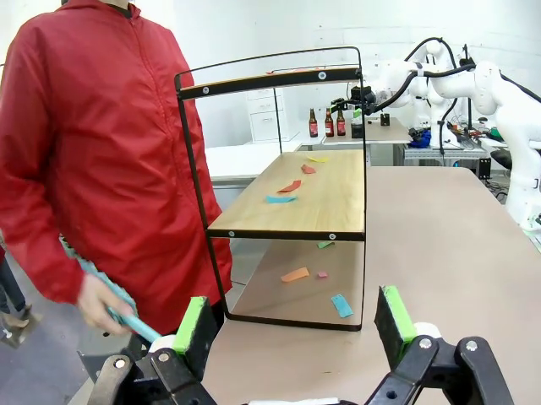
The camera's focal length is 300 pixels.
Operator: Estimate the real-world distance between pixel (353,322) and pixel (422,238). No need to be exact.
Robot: Approximately 29 centimeters.
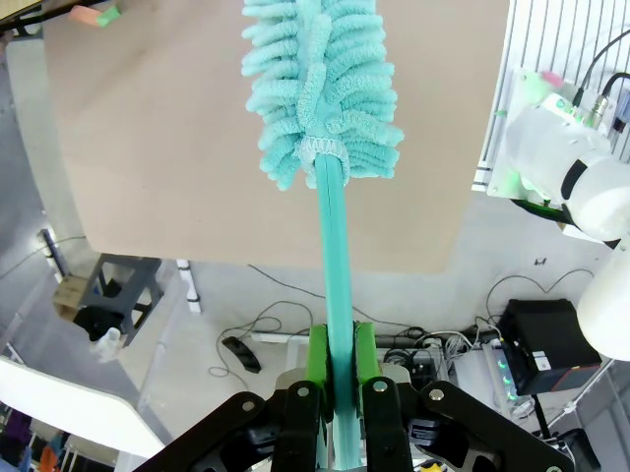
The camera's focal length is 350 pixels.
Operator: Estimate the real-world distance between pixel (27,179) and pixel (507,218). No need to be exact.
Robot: Approximately 245 centimeters.
